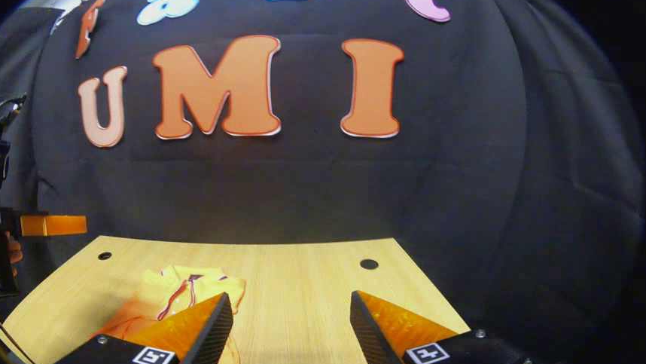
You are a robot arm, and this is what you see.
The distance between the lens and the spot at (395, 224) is 77 centimeters.
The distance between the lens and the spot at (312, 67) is 58 centimeters.
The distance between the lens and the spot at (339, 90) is 61 centimeters.
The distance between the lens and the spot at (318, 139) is 65 centimeters.
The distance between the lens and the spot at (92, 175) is 57 centimeters.
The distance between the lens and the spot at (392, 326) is 10 centimeters.
